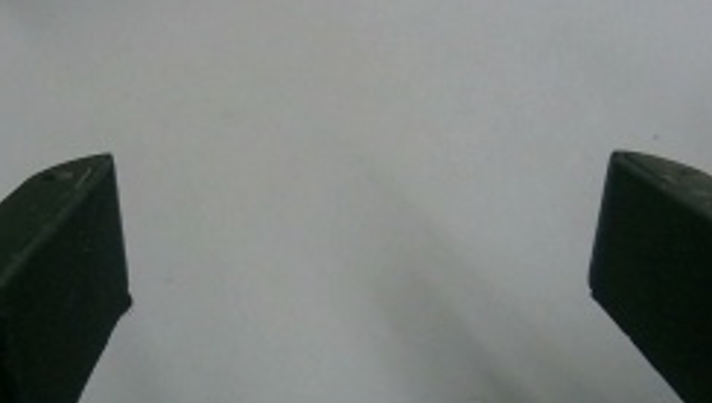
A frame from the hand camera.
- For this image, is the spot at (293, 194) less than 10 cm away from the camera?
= No.
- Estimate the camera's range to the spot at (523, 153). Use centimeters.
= 18.0
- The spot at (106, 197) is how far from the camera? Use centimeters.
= 9.5
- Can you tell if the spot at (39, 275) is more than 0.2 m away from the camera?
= No.
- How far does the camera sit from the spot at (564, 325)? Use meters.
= 0.152
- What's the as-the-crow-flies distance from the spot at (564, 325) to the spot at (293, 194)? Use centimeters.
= 8.3
